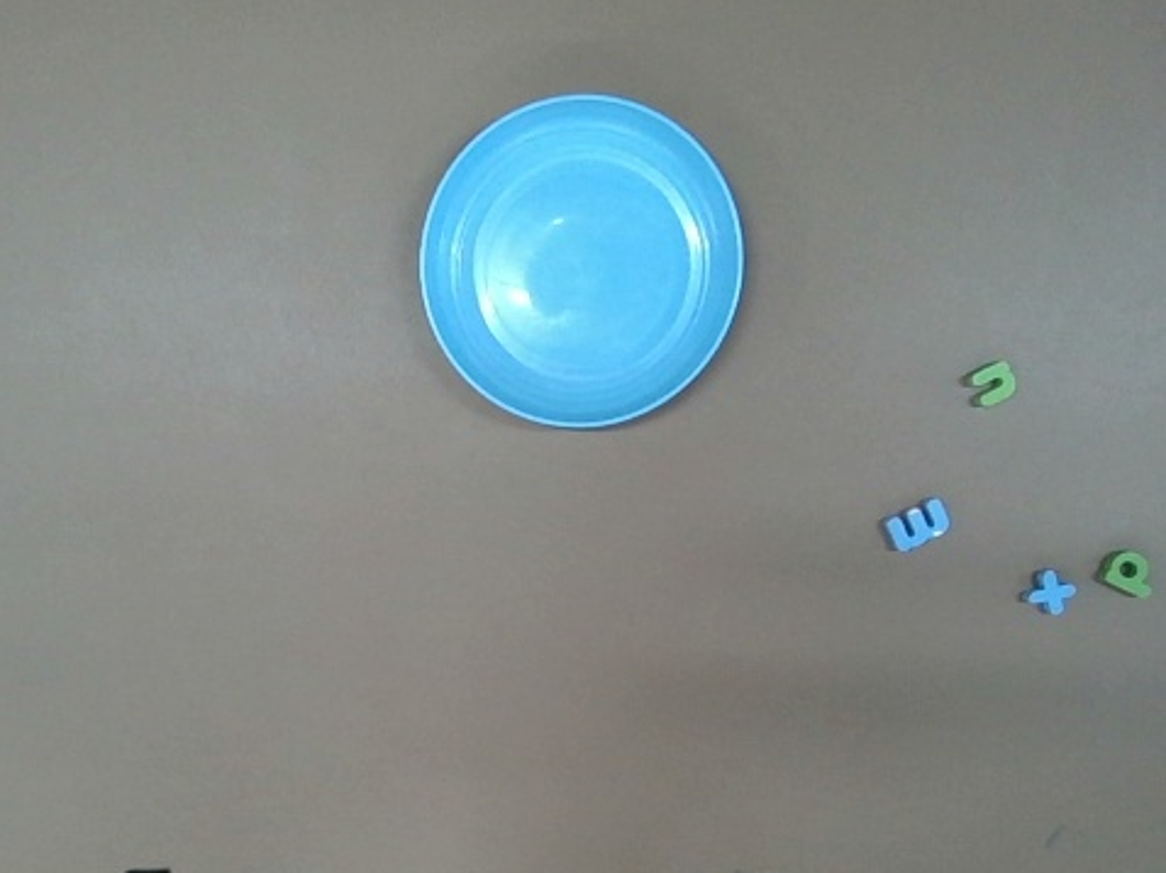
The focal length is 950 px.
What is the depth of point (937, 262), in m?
0.594
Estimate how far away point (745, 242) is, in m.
0.597
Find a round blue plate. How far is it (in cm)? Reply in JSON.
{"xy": [584, 262], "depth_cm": 59.8}
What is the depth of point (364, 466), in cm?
63.3
